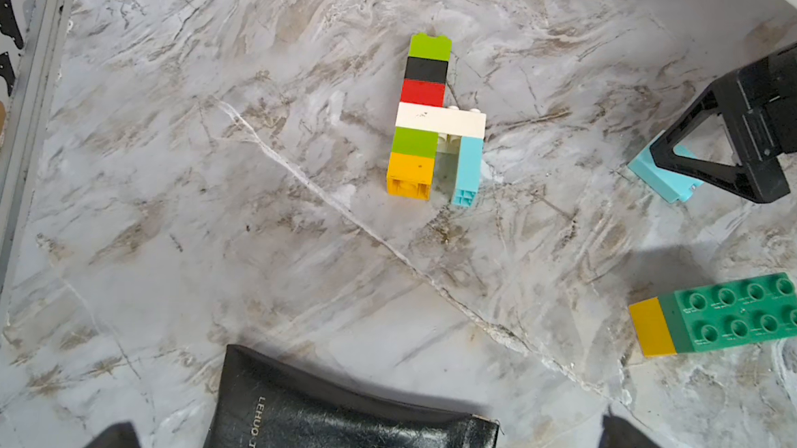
the light blue brick at (473, 145) forward distance from tips along the approach axis = 0.241 m
the light blue brick at (473, 145) left/right from fingers = 0.075 m right
